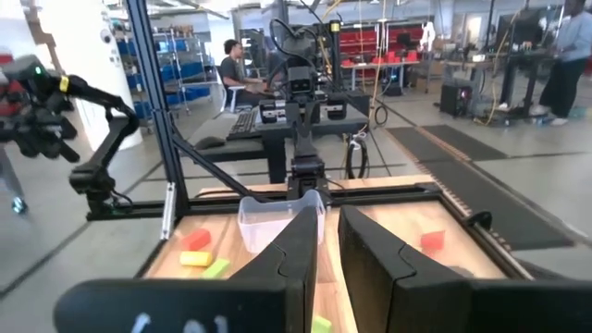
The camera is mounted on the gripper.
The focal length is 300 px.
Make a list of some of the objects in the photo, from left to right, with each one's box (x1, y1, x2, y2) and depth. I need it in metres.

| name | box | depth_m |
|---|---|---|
| yellow block | [179, 252, 213, 266] | 0.642 |
| blue storage bin | [181, 62, 203, 78] | 4.942 |
| red block | [182, 228, 211, 252] | 0.700 |
| black computer mouse | [194, 136, 226, 150] | 1.190 |
| green block | [201, 259, 230, 279] | 0.618 |
| black keyboard | [227, 111, 261, 141] | 1.321 |
| clear plastic bin | [238, 190, 326, 254] | 0.643 |
| black floor mat | [387, 128, 453, 162] | 3.506 |
| computer monitor | [397, 32, 412, 47] | 4.686 |
| red block | [420, 230, 445, 252] | 0.650 |
| black floor mat | [423, 125, 508, 161] | 3.439 |
| computer monitor | [496, 9, 543, 50] | 3.865 |

